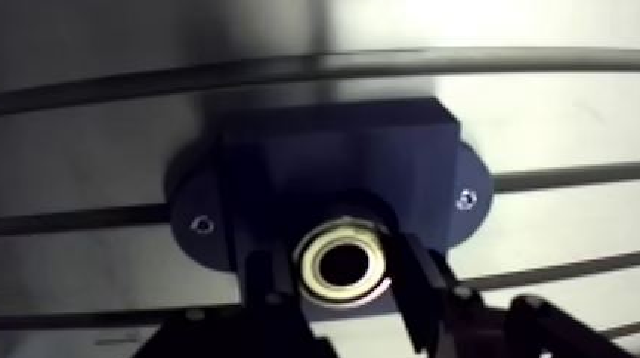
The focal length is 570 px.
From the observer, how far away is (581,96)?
205 millimetres

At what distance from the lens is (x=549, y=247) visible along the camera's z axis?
237 millimetres

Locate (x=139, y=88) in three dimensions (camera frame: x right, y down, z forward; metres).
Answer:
(-0.061, -0.031, 0.185)

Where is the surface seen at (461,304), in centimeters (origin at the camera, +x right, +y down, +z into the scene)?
(3.5, 3.0, 13.4)

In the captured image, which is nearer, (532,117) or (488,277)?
(532,117)

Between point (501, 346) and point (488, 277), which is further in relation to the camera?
point (488, 277)

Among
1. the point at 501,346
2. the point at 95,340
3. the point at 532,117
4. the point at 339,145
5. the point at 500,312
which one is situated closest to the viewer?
the point at 501,346

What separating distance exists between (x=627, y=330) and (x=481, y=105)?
0.177 m

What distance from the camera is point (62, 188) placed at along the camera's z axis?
19.2cm

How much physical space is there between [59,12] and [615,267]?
0.266 m

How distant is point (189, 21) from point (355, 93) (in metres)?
0.060

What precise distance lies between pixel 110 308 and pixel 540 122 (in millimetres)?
188

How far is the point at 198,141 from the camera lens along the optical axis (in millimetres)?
192

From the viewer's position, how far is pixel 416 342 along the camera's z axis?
154 millimetres

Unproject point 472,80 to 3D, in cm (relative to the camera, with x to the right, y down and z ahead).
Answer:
(5.5, -3.5, 19.6)

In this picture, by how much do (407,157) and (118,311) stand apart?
136mm

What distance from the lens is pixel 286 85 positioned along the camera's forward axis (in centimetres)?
18.8

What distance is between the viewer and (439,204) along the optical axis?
7.40 inches

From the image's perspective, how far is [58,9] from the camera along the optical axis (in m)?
0.163

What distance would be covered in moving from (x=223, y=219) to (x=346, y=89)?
0.060m

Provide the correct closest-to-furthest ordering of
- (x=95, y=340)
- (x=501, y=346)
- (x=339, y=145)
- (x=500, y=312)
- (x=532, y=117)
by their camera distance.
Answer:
(x=501, y=346), (x=500, y=312), (x=339, y=145), (x=532, y=117), (x=95, y=340)

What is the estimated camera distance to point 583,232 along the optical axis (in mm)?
237

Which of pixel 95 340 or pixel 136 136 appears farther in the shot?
pixel 95 340
